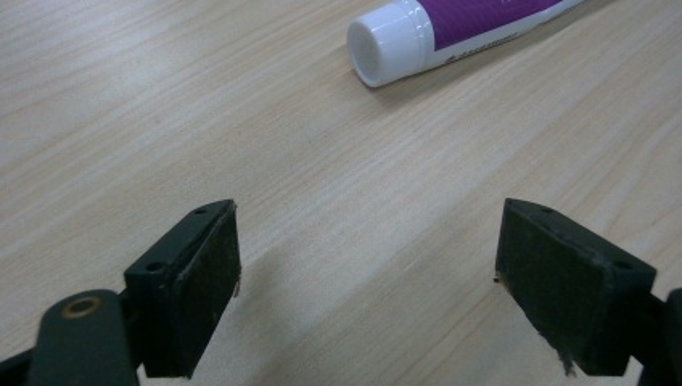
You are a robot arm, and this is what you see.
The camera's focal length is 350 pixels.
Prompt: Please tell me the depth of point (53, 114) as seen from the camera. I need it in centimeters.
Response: 14.2 centimeters

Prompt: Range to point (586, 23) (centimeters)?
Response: 17.1 centimeters

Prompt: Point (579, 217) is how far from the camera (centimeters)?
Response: 12.6 centimeters

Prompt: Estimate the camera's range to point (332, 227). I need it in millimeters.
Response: 123 millimeters

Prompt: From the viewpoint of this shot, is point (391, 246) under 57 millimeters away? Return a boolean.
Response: false

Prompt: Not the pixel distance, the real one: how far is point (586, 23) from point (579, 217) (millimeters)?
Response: 108 millimeters

